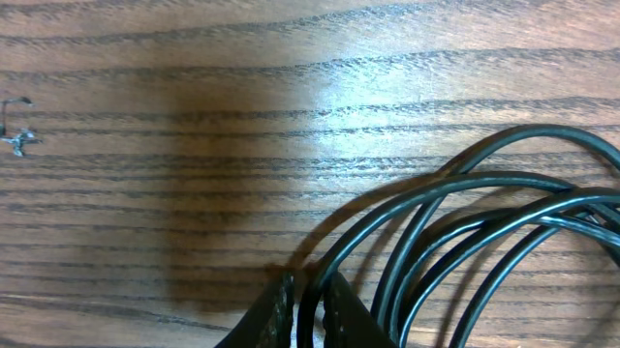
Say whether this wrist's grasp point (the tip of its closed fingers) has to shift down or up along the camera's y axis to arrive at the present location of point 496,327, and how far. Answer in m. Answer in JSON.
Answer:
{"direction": "down", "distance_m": 0.021}

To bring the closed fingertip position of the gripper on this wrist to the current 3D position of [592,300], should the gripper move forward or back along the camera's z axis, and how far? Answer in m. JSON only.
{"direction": "forward", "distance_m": 0.019}

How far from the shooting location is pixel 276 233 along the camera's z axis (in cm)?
9.5

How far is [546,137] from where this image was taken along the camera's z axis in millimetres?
102

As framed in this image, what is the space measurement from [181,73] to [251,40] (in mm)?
21

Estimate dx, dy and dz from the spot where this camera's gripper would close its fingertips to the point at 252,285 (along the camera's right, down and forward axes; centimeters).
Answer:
(-1.7, 0.1, 0.1)

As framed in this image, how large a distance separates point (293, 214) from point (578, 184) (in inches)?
3.87

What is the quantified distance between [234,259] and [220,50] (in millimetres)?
60

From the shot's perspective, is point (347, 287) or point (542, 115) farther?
point (542, 115)

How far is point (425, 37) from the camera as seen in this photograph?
9.2cm

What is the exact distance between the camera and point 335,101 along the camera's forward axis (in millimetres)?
92

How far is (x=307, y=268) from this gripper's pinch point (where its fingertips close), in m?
0.005

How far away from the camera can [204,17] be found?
84 mm

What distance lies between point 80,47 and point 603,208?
164mm

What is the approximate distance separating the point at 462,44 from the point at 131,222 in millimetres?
110

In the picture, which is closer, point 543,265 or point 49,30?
point 49,30

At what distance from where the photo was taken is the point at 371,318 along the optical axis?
64 mm

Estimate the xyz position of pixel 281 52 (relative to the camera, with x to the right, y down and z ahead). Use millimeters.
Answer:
(-8, -34, 88)

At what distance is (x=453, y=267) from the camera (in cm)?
9.9

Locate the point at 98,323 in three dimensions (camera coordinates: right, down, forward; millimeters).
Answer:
(-63, 44, 92)

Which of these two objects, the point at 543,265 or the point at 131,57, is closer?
the point at 131,57

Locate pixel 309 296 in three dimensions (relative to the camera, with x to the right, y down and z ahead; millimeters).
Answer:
(-1, 36, 93)

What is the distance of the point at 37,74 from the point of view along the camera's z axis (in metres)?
0.080

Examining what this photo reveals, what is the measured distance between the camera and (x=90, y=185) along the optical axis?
0.086 m

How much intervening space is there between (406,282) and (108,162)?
3.70 inches
